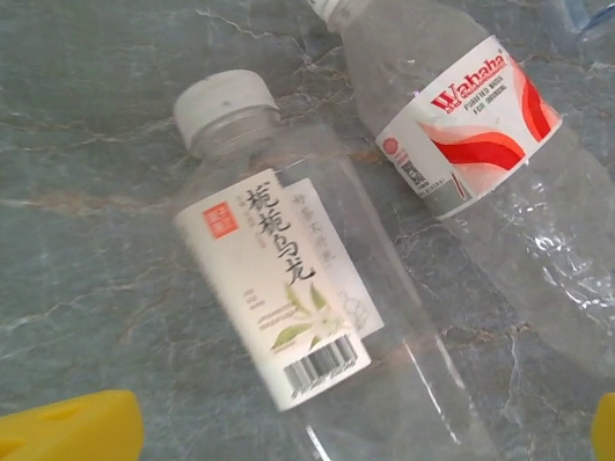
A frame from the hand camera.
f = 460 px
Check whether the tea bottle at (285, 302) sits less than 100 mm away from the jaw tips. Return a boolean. True
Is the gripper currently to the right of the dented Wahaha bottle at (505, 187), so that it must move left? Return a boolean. False
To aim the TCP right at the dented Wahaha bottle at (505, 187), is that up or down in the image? Up
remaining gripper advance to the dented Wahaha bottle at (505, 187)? 106 mm
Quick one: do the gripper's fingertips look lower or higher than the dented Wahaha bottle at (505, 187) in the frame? Lower
